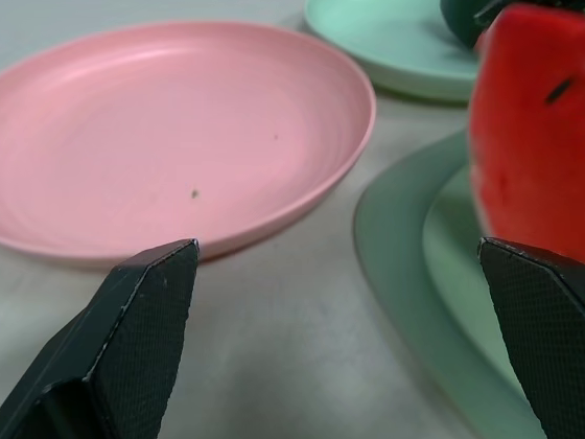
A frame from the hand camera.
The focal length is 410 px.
What's the camera depth reading for the pink plate at (x=167, y=132)? Answer in cm. Use a full sentence.
In this image, the depth of the pink plate at (x=167, y=132) is roughly 22.0 cm.

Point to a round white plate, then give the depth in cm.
I can't find the round white plate in this picture.

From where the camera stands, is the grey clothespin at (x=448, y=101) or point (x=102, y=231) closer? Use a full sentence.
I don't see any grey clothespin in this image.

